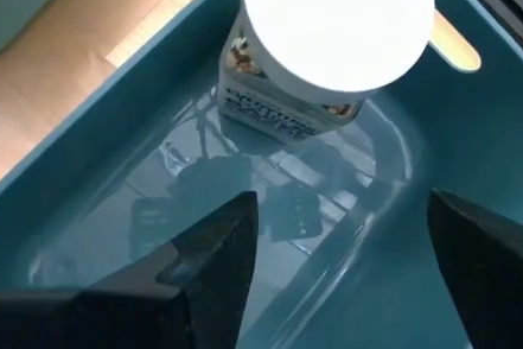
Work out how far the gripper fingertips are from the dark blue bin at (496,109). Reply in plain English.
From the end effector fingertips to the dark blue bin it is 8.5 centimeters.
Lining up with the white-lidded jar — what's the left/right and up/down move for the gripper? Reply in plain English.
In the plane at right angles to the fingers, the tool must move to align with the white-lidded jar by 0.3 centimeters to the left and 5.2 centimeters up.
